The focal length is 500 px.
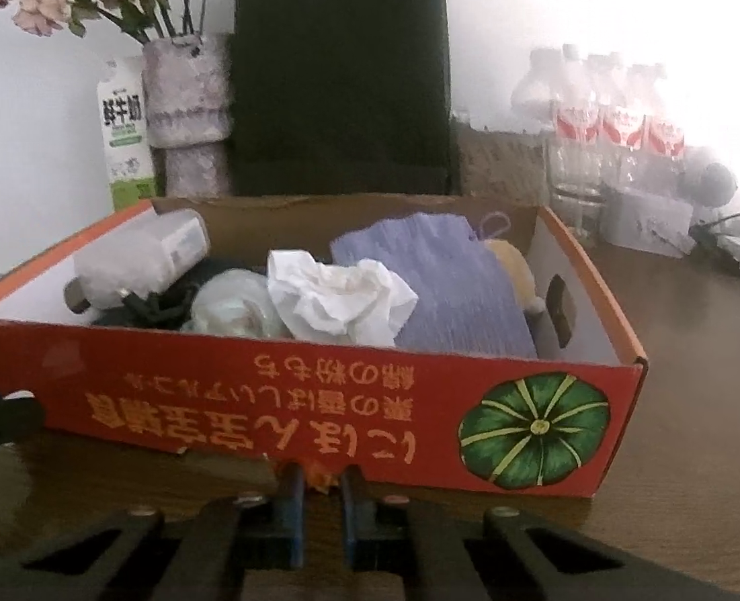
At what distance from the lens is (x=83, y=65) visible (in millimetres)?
689

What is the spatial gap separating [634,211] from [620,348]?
0.399 meters

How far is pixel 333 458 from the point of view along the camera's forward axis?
0.202 m

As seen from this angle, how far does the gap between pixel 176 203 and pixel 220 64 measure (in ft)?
0.897

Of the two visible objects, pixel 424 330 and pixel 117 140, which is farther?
pixel 117 140

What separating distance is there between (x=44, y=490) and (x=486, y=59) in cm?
65.9

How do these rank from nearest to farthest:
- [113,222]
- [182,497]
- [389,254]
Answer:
[182,497] → [389,254] → [113,222]

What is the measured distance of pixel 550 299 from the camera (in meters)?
0.306

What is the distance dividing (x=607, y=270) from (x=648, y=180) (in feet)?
0.660

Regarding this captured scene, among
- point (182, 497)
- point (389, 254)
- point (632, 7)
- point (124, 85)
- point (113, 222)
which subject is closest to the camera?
point (182, 497)

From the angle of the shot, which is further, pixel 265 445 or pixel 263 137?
pixel 263 137

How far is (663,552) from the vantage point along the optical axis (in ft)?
0.549

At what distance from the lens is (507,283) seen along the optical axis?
0.276 m

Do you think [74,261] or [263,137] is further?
[263,137]

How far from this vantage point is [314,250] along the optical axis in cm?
40.3

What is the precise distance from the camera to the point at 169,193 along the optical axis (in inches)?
25.78

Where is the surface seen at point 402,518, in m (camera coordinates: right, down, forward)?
(0.007, 0.043, 0.092)

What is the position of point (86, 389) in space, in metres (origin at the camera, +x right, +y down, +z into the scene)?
(-0.134, 0.040, 0.207)

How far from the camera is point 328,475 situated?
0.207 meters

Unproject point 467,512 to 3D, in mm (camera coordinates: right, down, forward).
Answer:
(42, 87, 192)

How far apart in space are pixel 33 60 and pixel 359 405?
0.938 meters

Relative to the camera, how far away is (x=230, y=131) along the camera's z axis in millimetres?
613

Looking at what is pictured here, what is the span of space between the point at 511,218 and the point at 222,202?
0.769ft
